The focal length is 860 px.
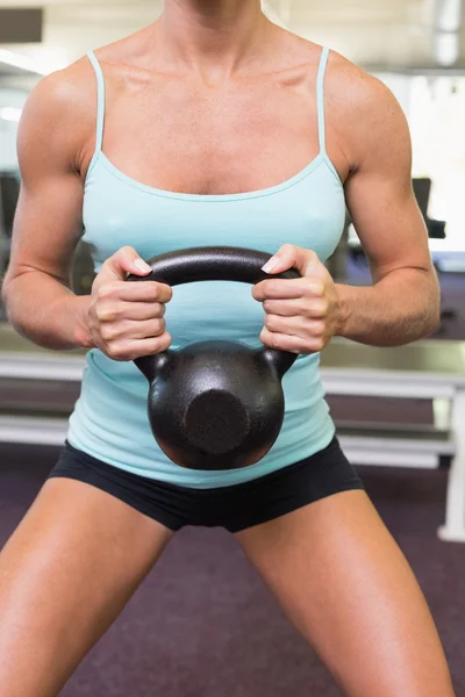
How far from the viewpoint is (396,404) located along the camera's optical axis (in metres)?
4.78

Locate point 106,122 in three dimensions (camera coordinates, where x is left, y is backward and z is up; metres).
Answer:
(0.17, -1.16, 0.31)

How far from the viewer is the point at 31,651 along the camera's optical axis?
99cm

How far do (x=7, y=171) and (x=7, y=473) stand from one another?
3.49 m

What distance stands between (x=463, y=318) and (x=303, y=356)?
6858 mm

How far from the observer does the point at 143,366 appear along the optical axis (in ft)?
3.01

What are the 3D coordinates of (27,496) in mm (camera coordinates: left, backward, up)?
(769, -3215, -555)

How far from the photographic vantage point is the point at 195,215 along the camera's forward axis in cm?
108

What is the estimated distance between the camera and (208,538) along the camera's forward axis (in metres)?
2.87

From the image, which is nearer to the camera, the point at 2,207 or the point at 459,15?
the point at 2,207

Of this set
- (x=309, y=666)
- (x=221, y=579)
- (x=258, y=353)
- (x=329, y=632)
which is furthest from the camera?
(x=221, y=579)

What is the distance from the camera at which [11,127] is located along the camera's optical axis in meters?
10.4

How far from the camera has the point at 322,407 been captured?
4.14 feet

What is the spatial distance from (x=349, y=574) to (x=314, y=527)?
0.28 ft

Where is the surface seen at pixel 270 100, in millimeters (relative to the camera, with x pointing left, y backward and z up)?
(-52, -1184, 342)

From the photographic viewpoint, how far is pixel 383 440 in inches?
112

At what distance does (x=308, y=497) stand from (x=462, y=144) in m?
11.0

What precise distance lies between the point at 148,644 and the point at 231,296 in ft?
4.42

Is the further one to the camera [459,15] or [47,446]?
[459,15]

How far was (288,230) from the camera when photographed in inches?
43.1

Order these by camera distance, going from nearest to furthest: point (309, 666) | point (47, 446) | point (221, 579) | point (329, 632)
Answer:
point (329, 632)
point (309, 666)
point (221, 579)
point (47, 446)

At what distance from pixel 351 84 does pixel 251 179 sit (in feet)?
0.65

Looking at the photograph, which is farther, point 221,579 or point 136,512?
point 221,579
